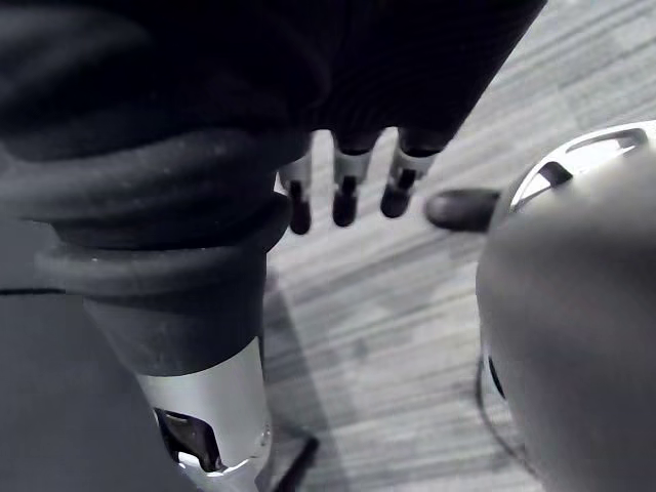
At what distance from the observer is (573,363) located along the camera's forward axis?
14.3 centimetres

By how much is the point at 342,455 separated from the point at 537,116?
2.210 ft

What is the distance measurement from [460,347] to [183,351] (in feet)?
1.749

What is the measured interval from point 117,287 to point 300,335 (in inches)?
23.04

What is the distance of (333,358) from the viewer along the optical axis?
0.596 m

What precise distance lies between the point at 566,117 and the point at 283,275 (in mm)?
530

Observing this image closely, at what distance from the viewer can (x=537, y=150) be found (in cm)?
46.1

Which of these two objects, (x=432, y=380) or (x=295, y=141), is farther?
(x=432, y=380)

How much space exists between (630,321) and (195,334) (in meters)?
0.165

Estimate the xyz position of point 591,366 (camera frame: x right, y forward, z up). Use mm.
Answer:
(120, 135, -47)

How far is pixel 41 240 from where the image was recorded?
0.258 metres

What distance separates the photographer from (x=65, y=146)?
0.137 ft

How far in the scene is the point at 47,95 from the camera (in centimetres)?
3.6

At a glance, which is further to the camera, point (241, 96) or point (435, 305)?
point (435, 305)

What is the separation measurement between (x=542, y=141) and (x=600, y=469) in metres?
0.474

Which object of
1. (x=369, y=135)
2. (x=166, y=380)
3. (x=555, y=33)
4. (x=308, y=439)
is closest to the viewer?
(x=166, y=380)

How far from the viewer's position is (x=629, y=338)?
123 millimetres

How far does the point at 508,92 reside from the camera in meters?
0.472

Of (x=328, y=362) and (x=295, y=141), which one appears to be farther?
(x=328, y=362)

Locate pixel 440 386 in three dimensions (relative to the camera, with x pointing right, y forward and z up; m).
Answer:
(0.205, 0.526, -0.217)

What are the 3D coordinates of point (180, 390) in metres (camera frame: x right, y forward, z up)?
(-0.031, 0.068, -0.029)

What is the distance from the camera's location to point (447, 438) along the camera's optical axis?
526 mm

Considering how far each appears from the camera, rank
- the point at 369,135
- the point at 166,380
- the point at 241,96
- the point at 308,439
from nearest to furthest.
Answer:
the point at 241,96 → the point at 166,380 → the point at 369,135 → the point at 308,439
